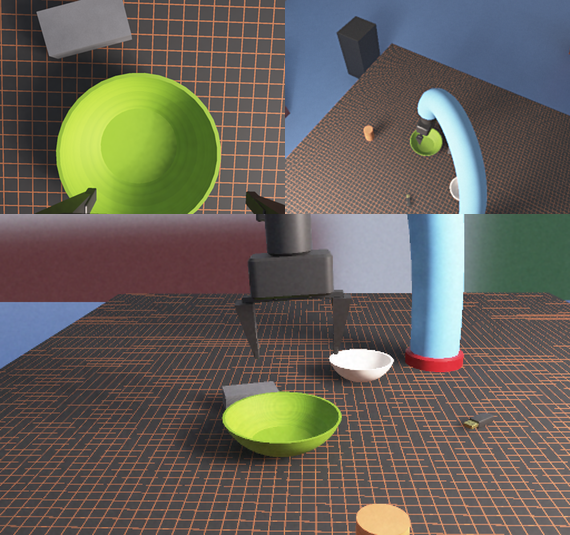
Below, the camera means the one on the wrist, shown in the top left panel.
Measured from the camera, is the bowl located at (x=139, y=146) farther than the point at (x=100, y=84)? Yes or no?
yes
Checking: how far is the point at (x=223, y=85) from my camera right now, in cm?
About 23.8 cm from the camera.
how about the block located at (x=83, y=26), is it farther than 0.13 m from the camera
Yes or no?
yes
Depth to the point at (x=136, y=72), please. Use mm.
Around 235 mm.
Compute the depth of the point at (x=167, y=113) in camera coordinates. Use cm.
23.1 cm.
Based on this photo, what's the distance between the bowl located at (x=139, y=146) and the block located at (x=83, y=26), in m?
Approximately 0.116 m.
